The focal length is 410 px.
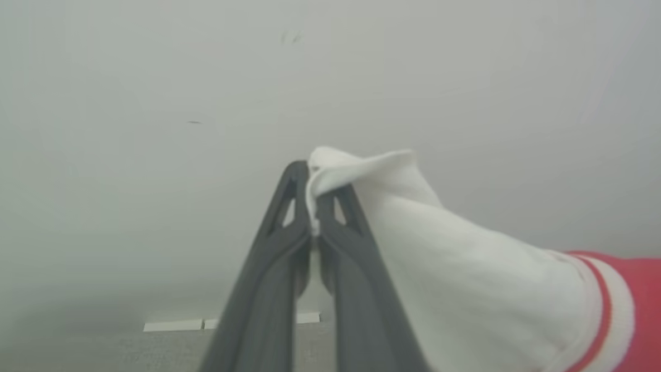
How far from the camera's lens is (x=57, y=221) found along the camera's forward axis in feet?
1.711

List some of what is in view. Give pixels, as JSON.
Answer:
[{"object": "white sleeve", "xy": [464, 291]}]

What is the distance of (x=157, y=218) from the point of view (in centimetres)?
52.3

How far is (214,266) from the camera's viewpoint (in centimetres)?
57.5

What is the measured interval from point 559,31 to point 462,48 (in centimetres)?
10.1

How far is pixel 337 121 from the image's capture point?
1.469 ft

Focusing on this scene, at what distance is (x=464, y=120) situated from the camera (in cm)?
45.3

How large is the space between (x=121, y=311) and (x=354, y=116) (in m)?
0.462

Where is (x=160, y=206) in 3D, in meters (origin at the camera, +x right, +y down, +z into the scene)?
(-0.216, 0.025, 0.511)

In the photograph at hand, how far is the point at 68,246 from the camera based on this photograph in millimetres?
548

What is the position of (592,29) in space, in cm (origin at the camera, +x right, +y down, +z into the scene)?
(26.9, -16.0, 39.6)

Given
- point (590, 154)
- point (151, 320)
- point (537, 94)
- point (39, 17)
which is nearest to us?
point (39, 17)

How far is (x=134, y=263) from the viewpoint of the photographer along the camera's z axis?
56.8 centimetres

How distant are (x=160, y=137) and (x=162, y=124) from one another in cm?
1.6

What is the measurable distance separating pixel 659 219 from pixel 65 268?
0.833 meters

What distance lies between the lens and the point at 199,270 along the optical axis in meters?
0.578

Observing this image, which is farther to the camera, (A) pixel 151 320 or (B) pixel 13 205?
(A) pixel 151 320

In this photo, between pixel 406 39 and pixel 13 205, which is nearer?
pixel 406 39
